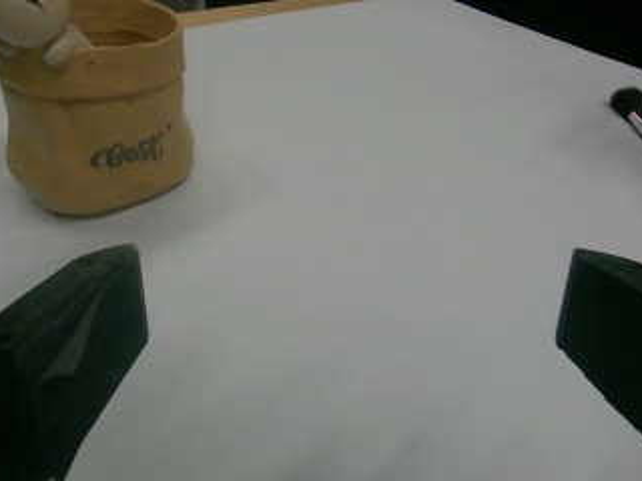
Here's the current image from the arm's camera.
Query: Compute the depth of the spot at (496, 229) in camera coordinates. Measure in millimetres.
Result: 242 mm
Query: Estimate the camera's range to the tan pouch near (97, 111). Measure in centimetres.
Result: 17.0 cm
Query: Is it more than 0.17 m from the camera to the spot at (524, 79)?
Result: yes
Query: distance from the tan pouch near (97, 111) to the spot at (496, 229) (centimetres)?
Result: 20.4 cm
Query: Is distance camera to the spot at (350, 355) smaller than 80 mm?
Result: no
